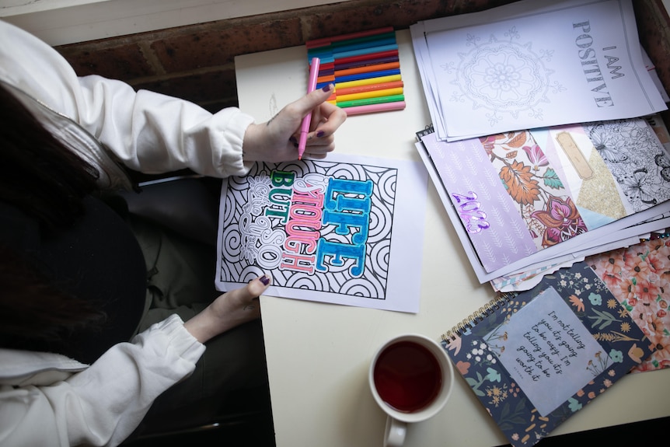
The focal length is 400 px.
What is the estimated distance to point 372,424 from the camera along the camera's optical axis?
0.58 meters

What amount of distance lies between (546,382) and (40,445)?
0.68 meters

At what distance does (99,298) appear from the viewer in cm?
62

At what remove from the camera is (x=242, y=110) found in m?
0.72

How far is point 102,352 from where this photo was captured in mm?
622

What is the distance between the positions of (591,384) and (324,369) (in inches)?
15.6

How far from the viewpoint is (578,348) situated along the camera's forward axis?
1.97 ft

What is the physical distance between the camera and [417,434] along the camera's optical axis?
0.59 m

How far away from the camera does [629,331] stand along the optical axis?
0.60 m

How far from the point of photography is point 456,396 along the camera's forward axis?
0.60 metres

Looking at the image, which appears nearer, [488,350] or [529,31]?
[488,350]

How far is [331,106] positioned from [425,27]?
250 millimetres

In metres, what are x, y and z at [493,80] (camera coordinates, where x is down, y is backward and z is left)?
(-0.25, -0.70, -0.28)

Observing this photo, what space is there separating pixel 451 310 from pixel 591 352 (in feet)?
0.70

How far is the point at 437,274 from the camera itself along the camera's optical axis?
637 millimetres

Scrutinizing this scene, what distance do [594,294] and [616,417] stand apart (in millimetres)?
178

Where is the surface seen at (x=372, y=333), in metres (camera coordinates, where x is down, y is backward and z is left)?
(0.17, -0.62, -0.06)

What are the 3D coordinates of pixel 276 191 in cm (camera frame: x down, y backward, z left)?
(-5, -68, 10)

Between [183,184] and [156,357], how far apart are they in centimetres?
36

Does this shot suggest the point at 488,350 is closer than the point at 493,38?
Yes

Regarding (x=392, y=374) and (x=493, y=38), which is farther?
(x=493, y=38)
